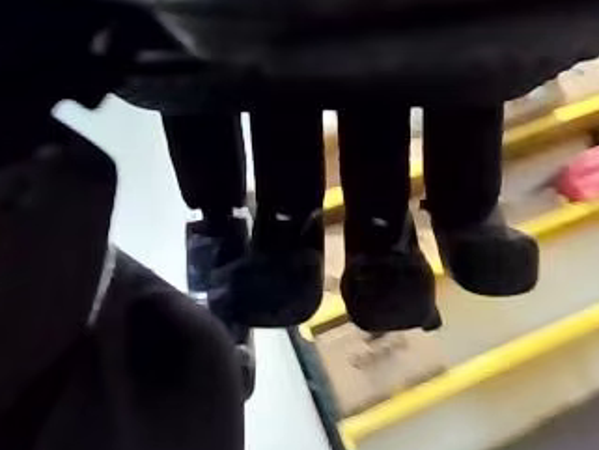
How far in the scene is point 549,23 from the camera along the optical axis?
0.187 ft

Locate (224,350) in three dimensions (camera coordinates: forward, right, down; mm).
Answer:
(92, -12, 20)

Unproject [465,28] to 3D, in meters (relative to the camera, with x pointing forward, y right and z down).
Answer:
(0.056, 0.016, -0.019)

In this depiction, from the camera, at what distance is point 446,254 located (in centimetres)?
12.4

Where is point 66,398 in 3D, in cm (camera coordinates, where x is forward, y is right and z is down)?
(7.3, -3.1, 2.3)

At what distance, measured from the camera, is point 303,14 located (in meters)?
0.053

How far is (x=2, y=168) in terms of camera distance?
0.056m

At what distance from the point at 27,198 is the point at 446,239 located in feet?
0.300

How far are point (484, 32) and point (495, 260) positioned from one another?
0.236 feet

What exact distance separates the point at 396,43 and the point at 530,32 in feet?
0.044

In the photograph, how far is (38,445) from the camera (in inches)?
2.71

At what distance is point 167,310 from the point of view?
3.35 inches

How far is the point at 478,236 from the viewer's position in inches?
4.93

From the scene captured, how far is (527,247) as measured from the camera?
12.5cm

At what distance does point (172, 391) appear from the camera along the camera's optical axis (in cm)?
8.4

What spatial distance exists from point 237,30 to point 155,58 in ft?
0.038
